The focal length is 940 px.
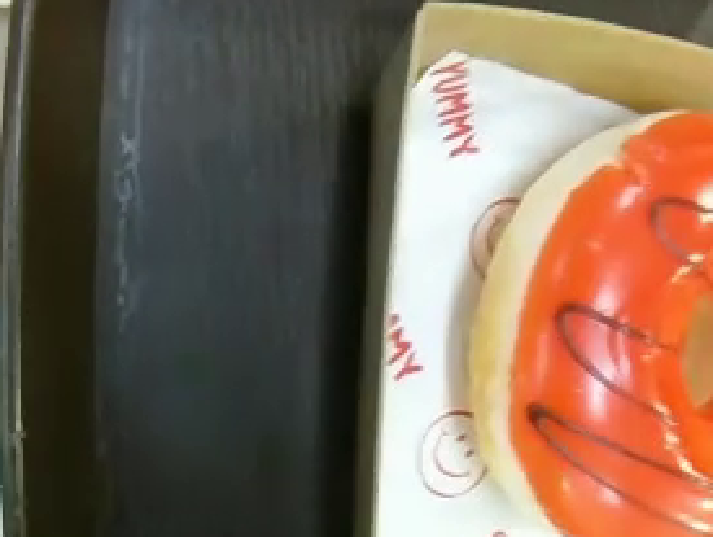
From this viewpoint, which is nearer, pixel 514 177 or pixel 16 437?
pixel 16 437

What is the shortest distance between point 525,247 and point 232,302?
5.3 centimetres

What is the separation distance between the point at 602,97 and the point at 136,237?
0.096 metres

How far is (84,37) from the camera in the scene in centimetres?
15.1

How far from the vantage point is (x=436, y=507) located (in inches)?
6.90

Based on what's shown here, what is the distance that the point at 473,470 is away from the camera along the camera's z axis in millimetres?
178

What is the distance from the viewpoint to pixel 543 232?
16.0cm

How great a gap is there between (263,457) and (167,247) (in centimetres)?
4.3

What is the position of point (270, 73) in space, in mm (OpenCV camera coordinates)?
(-16, -36, 171)

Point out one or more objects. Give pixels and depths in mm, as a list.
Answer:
- red-glazed donut (680, 377): 163 mm
- brown card box (434, 79): 169 mm

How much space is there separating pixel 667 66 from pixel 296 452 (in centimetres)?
10.4

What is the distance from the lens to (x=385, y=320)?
0.545 feet

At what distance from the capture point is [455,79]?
17.1 cm

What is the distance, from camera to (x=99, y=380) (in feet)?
0.519

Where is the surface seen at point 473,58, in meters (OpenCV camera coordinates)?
(0.021, -0.040, 0.173)

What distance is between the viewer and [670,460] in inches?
6.31

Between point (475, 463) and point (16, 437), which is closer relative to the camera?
point (16, 437)
